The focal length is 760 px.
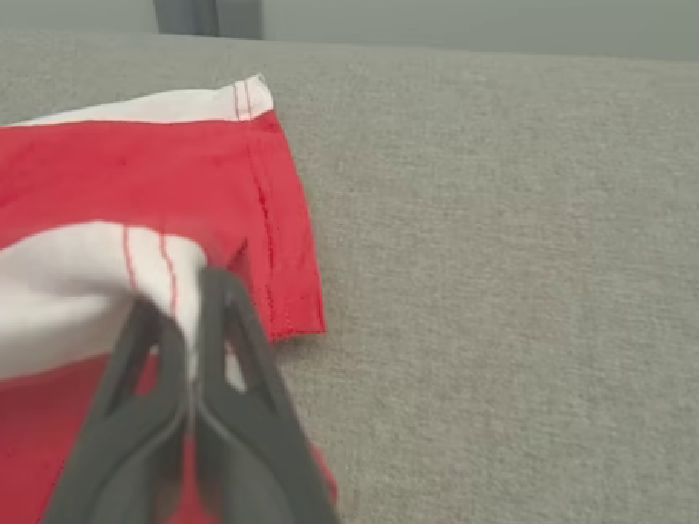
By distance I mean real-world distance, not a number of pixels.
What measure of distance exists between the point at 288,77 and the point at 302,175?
2.98 inches

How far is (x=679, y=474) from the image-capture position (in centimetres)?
23.3

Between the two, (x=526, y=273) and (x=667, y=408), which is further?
(x=526, y=273)

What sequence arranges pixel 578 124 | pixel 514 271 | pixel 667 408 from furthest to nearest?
pixel 578 124
pixel 514 271
pixel 667 408

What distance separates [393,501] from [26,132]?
0.657ft

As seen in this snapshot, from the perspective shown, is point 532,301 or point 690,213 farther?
point 690,213

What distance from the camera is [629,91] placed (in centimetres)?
36.4

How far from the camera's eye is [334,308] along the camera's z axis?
260 millimetres

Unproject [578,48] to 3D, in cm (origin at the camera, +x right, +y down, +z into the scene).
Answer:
(17.9, -17.3, 65.3)

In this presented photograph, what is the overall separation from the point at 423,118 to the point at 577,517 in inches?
6.93

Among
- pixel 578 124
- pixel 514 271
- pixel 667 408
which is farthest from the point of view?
pixel 578 124

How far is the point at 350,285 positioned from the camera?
0.267 meters

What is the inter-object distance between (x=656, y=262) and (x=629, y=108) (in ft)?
0.312

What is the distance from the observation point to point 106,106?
0.327 metres

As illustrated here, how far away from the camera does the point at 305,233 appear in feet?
0.890

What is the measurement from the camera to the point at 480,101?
35.1cm

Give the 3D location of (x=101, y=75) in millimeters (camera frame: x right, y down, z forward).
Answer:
(-121, -92, 354)

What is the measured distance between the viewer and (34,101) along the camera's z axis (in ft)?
1.101

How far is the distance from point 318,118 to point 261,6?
1.216ft

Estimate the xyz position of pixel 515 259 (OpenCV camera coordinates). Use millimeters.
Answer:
(56, -1, 282)

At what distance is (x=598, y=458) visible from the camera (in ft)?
0.766

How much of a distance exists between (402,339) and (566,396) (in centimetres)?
4.9

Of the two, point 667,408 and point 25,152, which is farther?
point 25,152
